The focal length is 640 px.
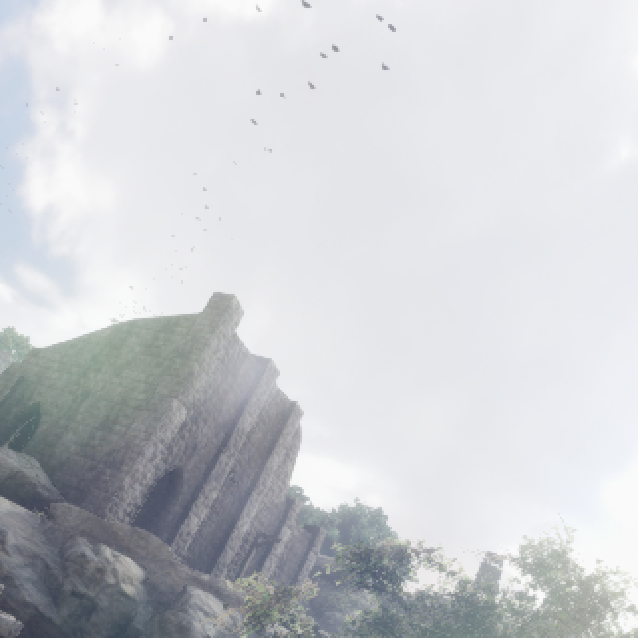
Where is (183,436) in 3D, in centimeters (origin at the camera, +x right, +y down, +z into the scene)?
(-637, 578, 3004)

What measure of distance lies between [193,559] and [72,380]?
1081 cm

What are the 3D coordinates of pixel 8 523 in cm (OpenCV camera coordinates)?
(-999, 676, 2042)

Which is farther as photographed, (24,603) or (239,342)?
(239,342)

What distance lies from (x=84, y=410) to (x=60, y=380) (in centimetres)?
281

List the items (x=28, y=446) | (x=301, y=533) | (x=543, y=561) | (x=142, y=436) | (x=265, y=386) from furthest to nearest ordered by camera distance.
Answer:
(x=301, y=533) > (x=265, y=386) > (x=28, y=446) > (x=142, y=436) > (x=543, y=561)

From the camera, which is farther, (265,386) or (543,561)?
(265,386)

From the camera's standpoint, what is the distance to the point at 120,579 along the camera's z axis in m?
19.6

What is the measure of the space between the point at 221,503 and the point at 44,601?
1488 centimetres

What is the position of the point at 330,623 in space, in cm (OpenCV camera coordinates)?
(79, 2075, 4063)

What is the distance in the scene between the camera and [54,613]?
1864 centimetres

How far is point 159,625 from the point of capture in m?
19.3

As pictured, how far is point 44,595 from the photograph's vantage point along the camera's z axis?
62.3 feet

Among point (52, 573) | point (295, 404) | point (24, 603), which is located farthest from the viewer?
point (295, 404)

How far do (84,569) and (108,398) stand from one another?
11.7m

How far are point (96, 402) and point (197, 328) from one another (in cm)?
587

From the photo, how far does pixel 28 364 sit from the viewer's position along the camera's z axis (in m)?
33.5

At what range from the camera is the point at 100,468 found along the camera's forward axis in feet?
90.6

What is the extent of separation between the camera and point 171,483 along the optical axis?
99.1 feet

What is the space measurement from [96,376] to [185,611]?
1527cm

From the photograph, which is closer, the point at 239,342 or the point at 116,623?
the point at 116,623

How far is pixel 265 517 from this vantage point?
1468 inches

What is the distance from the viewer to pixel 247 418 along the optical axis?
111 ft
